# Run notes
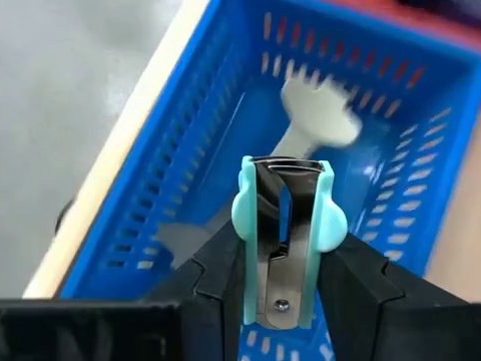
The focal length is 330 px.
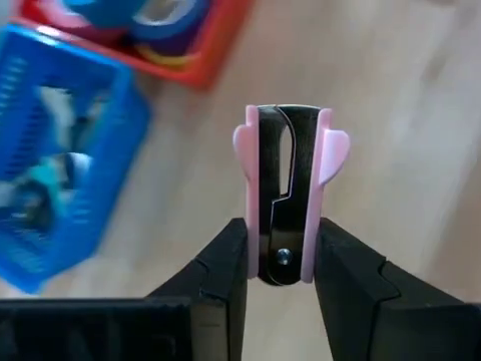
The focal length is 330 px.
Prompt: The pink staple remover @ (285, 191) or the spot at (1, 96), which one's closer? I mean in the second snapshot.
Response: The pink staple remover @ (285, 191).

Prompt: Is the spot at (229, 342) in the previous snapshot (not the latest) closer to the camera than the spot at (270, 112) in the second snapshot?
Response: Yes.

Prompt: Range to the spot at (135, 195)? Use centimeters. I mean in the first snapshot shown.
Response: 13.4 centimeters.

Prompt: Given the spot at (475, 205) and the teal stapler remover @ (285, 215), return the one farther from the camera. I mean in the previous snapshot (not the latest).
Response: The spot at (475, 205).

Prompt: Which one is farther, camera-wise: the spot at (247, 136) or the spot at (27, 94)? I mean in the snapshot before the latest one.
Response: The spot at (27, 94).

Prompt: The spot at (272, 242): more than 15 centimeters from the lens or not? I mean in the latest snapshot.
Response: No.

